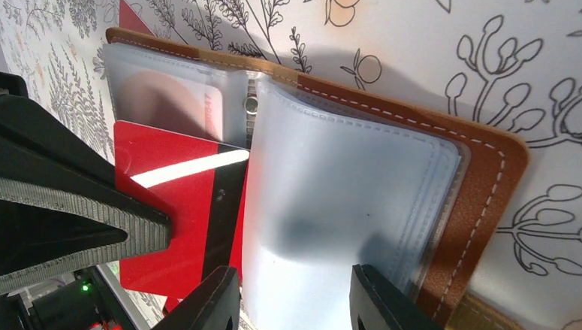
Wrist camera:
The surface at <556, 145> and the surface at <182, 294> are 14 centimetres apart.
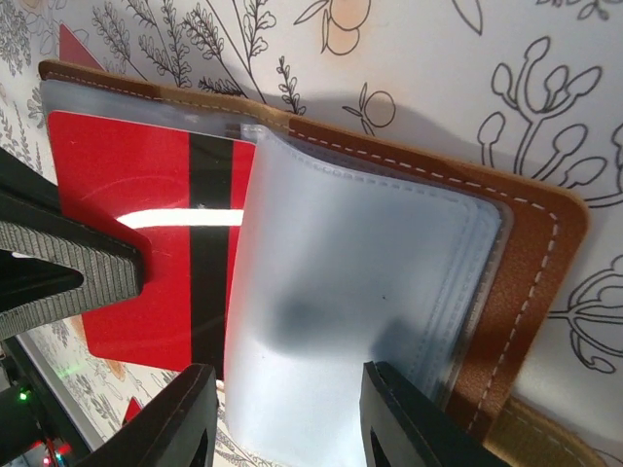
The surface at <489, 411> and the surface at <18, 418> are 43 centimetres apart.
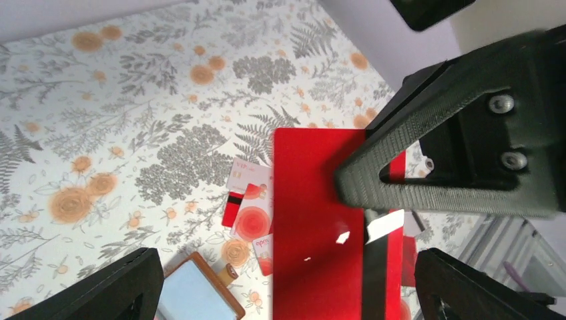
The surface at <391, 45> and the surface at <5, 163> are 74 centimetres apart.
